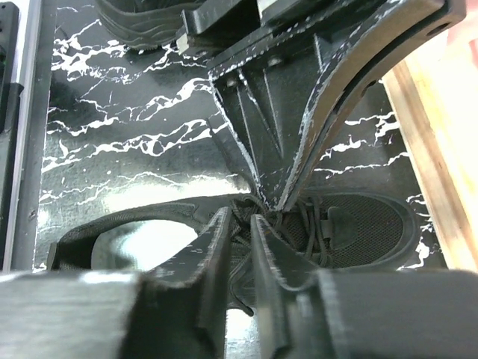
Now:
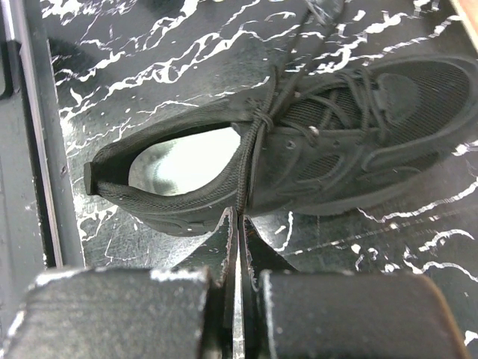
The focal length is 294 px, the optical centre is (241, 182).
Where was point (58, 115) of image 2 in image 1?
[41, 161]
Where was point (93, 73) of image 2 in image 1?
[85, 131]
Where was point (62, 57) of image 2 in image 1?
[59, 110]
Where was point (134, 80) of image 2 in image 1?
[122, 146]
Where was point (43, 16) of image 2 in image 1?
[52, 69]
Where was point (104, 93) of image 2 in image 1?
[91, 152]
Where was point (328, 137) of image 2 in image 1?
hidden
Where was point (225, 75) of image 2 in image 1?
[204, 160]
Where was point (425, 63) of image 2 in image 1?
[368, 200]
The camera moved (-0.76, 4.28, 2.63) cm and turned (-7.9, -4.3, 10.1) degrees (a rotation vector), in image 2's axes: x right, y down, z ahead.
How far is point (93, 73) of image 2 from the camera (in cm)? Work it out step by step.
In image 1: (85, 131)
Lens distortion: small
Corrected for the turn = (85, 131) rotated by (7.9, 4.3, -10.1) degrees = (99, 117)
Disparity in y = 117 − 73 = 44 px
Pixels from centre = 117 − 182 = -65 px
Depth = (focal length × move down − pixels from centre × move ahead) / disparity = (294 × 4.28 − (-65) × 2.63) / 44 = (1258.32 − (-170.95)) / 44 = 1429.27 / 44 = 32.5 cm
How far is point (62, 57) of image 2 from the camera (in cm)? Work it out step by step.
In image 1: (59, 110)
Lens distortion: small
Corrected for the turn = (59, 110) rotated by (7.9, 4.3, -10.1) degrees = (69, 101)
Disparity in y = 101 − 57 = 44 px
Pixels from centre = 101 − 182 = -81 px
Depth = (focal length × move down − pixels from centre × move ahead) / disparity = (294 × 4.28 − (-81) × 2.63) / 44 = (1258.32 − (-213.03)) / 44 = 1471.35 / 44 = 33.4 cm
